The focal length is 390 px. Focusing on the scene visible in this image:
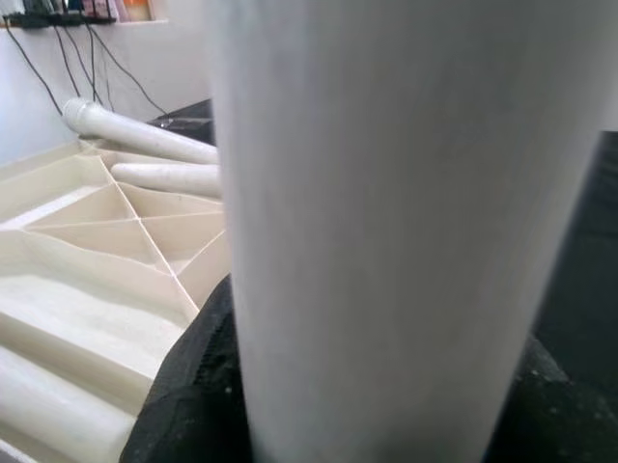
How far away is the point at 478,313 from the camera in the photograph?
5.1 centimetres

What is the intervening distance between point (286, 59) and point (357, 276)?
0.026 metres

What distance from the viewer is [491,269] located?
0.160 ft

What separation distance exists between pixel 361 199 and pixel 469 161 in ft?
0.040

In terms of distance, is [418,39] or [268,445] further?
[268,445]

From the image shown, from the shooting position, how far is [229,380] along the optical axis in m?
0.060

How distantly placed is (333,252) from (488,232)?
0.018 metres

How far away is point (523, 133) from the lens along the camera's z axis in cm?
4.2

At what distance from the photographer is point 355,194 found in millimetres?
44

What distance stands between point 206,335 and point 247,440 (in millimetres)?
18

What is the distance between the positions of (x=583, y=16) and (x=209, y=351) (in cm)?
6.3

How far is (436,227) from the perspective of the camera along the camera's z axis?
1.78 inches

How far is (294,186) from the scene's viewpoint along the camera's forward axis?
0.152 feet

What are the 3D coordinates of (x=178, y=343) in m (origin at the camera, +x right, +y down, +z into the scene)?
(-0.021, 0.019, 0.064)

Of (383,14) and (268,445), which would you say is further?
(268,445)

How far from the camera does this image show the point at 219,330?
0.210ft

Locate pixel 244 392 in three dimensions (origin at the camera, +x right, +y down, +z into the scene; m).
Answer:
(-0.010, 0.025, 0.060)

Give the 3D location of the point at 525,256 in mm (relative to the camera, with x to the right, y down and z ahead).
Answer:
(29, 4, 52)

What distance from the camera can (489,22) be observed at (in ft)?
0.122
